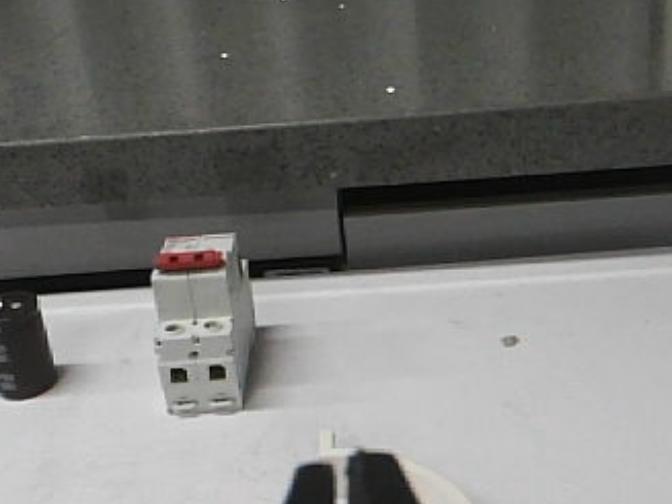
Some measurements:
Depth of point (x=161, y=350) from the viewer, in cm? 45.7 cm
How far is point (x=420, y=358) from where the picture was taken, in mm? 497 mm
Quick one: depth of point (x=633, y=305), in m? 0.523 m
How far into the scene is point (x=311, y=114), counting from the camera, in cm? 55.2 cm
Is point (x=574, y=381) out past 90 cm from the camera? no
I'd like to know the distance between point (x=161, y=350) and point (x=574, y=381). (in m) 0.190 m
